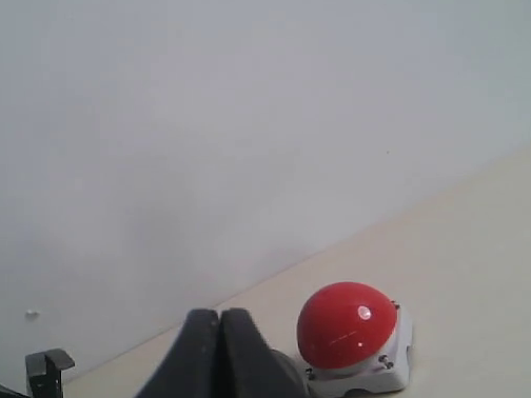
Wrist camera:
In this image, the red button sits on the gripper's right.
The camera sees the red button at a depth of 0.45 m.
